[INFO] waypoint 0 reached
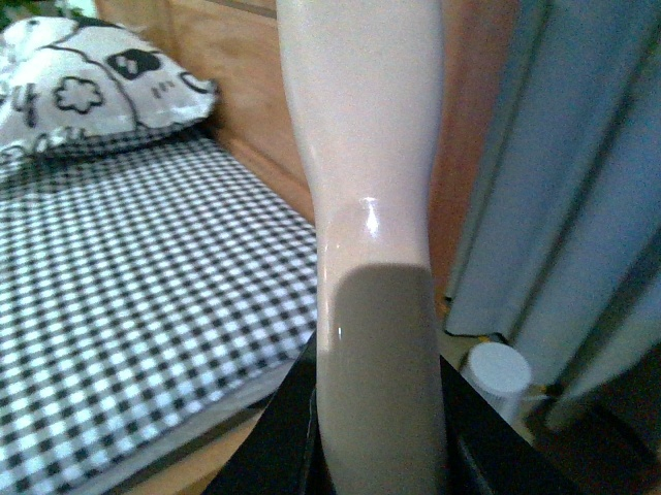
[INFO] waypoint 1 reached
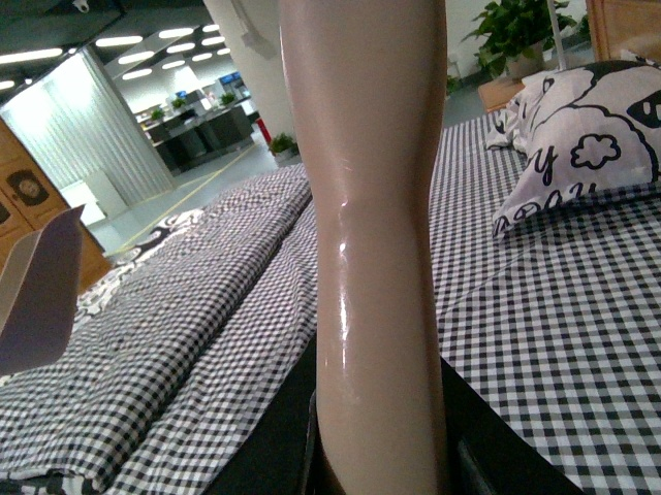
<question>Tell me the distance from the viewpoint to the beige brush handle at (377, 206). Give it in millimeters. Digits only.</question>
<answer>77</answer>
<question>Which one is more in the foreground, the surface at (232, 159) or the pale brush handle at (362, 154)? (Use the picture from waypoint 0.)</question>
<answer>pale brush handle at (362, 154)</answer>
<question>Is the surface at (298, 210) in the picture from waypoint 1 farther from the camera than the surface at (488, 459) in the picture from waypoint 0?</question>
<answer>Yes</answer>
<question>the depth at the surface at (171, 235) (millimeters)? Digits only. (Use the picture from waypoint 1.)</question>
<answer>1737</answer>
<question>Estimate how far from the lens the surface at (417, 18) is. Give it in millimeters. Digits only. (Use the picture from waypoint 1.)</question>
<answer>87</answer>
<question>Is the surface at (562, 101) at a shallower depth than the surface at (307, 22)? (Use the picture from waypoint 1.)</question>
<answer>No</answer>
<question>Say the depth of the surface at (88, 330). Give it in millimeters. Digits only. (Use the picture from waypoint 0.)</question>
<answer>426</answer>
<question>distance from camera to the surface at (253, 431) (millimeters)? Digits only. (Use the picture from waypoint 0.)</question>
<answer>66</answer>
